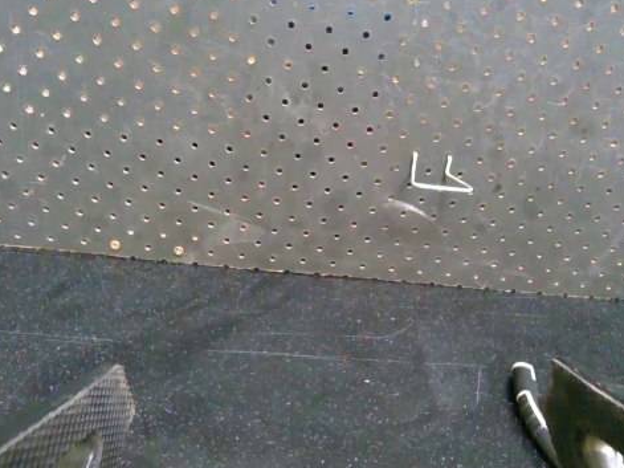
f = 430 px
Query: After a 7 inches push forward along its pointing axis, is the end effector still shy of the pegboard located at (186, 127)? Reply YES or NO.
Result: YES
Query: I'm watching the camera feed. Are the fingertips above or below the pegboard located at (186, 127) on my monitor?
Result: The fingertips appear below the pegboard located at (186, 127) in the image.
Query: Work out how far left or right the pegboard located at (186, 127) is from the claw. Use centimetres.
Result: From here, 12.0 centimetres to the left.
